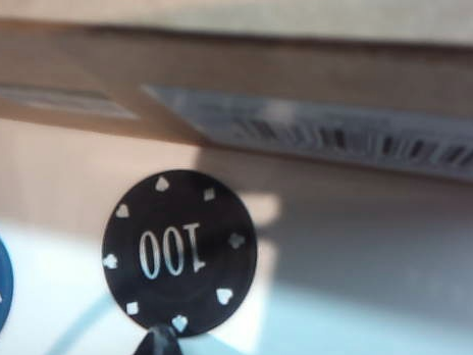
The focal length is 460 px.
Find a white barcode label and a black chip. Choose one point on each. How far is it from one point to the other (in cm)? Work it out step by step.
White barcode label: at (382, 139), depth ≈ 6.8 cm
Black chip: at (180, 239), depth ≈ 11.0 cm
Gap in the image plane ≈ 3.9 cm
Depth gap = 11.0 - 6.8 = 4.2 cm
Total distance = √(gap in the image plane² + depth gap²) = √(3.9² + 4.2²) = 5.7 cm
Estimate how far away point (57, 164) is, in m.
0.125
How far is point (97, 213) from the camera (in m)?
0.119
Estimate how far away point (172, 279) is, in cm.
10.9
